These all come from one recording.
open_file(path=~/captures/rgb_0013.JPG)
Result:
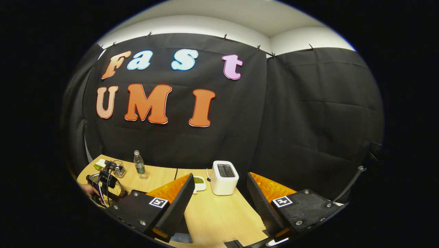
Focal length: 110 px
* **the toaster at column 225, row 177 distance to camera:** 18.1 in
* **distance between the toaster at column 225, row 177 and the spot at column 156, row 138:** 17.2 in
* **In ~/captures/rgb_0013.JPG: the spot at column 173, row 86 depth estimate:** 19.2 in
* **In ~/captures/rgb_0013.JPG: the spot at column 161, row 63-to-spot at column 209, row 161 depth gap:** 10.1 in
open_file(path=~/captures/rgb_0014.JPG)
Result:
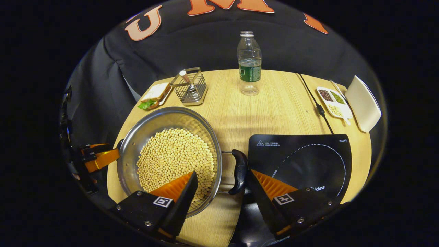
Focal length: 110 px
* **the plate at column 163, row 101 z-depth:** 13.4 in
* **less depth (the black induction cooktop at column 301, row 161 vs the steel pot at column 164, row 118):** The black induction cooktop
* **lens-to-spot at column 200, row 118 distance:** 7.1 in
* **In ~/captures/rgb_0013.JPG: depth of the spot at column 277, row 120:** 25.1 in
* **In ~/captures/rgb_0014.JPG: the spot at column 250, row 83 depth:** 9.9 in
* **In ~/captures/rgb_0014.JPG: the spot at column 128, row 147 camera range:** 7.7 in
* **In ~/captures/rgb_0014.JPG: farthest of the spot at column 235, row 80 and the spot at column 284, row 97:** The spot at column 235, row 80
